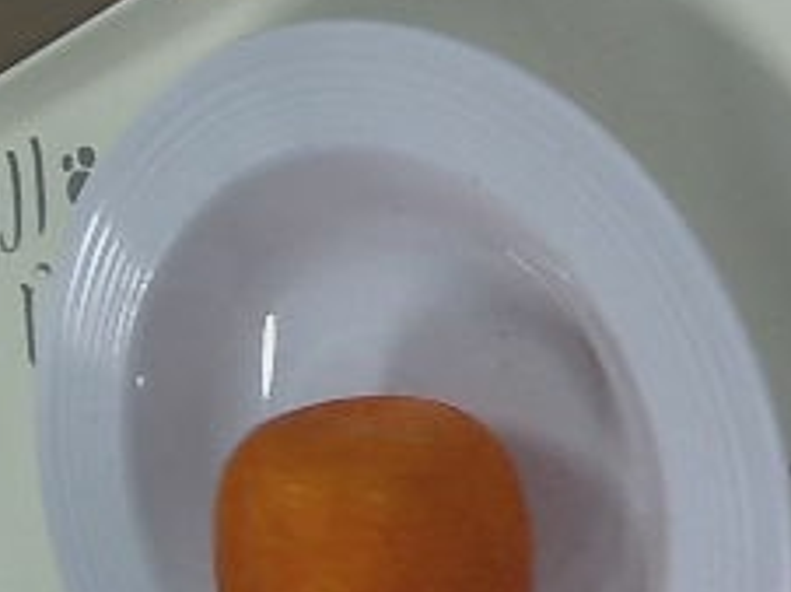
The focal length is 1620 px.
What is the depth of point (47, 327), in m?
0.46
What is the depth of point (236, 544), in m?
0.35
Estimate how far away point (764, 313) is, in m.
0.35
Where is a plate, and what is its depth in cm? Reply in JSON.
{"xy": [358, 204], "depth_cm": 41.3}
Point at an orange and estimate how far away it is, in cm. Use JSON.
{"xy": [372, 523], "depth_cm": 33.9}
